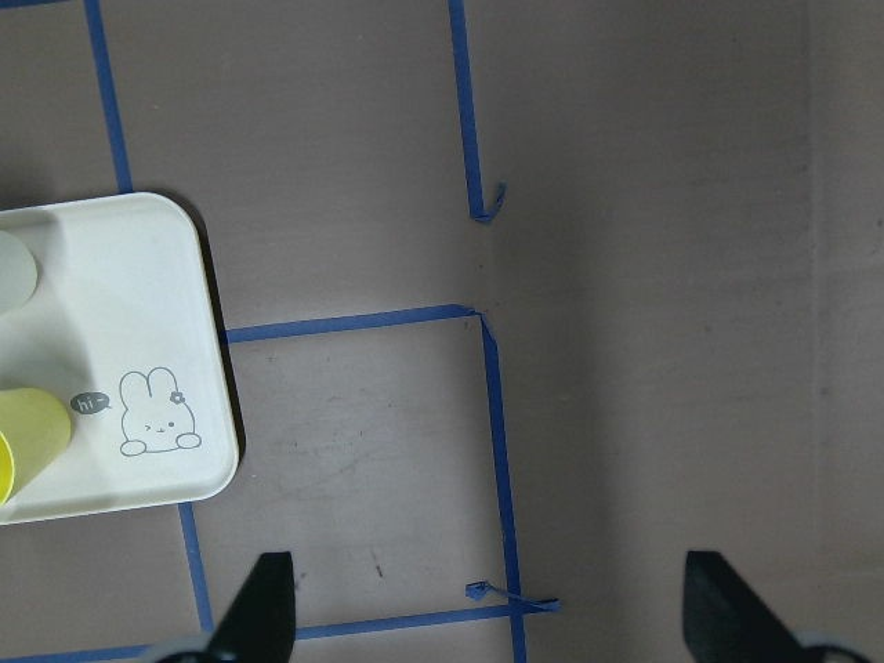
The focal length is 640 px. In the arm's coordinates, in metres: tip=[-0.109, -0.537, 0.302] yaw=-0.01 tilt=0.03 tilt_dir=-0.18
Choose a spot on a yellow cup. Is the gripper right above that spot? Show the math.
Yellow cup: pixel (26, 442)
Where the gripper would land: (454, 363)
Error right in the picture ≈ -0.275 m
Error up in the picture ≈ -0.033 m
Picture right, in the arm's axes = (cos(yaw), sin(yaw)) = (cos(-0.01), sin(-0.01)) = (1.000, -0.010)
Picture up, in the arm's axes = (-sin(yaw), cos(yaw)) = (0.010, 1.000)
Move = error right × picture right + error up × picture up = -0.275 × (1.000, -0.010) + (-0.033) × (0.010, 1.000) = (-0.275, -0.030) m
New position = tip + move = (-0.109, -0.537) + (-0.275, -0.030) = (-0.384, -0.567) m
Distance to move = √((-0.275)² + (-0.030)²) = 0.277 m
Lined up (within 0.02 m)? 0.277 ≥ 0.02, so no
